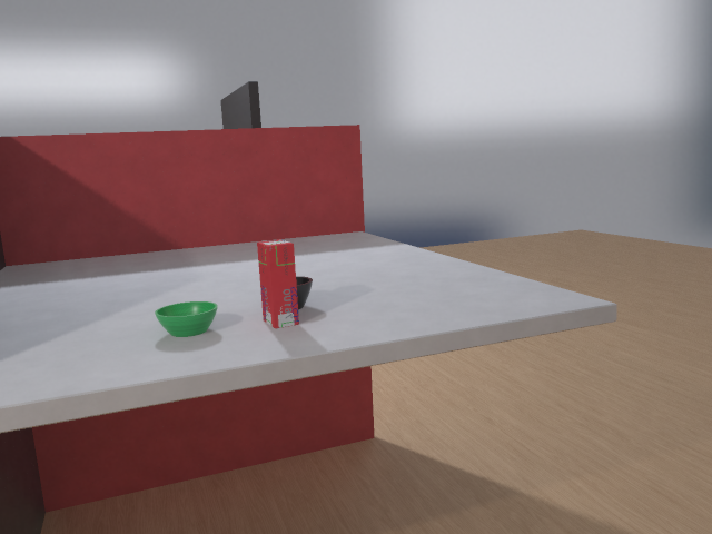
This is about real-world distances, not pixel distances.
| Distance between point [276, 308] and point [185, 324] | 13.0 cm |
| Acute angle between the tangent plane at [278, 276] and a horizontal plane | 90 deg |
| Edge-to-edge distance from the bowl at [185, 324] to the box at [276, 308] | 6.7 cm |
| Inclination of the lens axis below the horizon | 11 deg |
